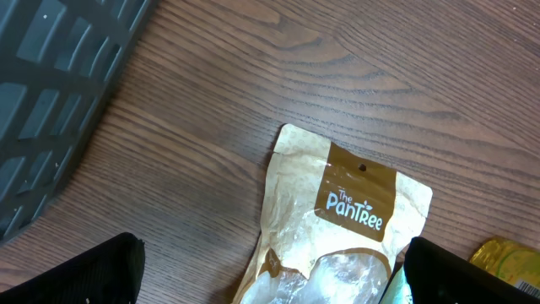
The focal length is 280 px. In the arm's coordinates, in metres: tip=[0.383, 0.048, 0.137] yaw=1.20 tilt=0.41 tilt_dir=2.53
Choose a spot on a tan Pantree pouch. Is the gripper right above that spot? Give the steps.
Tan Pantree pouch: at (346, 207)
Going straight down, the gripper lands at: (251, 181)
Gap right in the image ≈ 0.073 m
Gap up in the image ≈ -0.016 m
Image right, in the arm's axes = (cos(yaw), sin(yaw)) = (cos(1.20), sin(1.20)) = (0.362, 0.932)
Image up, in the arm's axes = (-sin(yaw), cos(yaw)) = (-0.932, 0.362)
Move = gap right × image right + gap up × image up = 0.073 × (0.362, 0.932) + (-0.016) × (-0.932, 0.362) = (0.041, 0.062) m
Target = tip + move = (0.383, 0.048) + (0.041, 0.062) = (0.424, 0.110) m
Distance to move = √(0.041² + 0.062²) = 0.074 m
Lined up (within 0.02 m)? 0.074 ≥ 0.02, so no
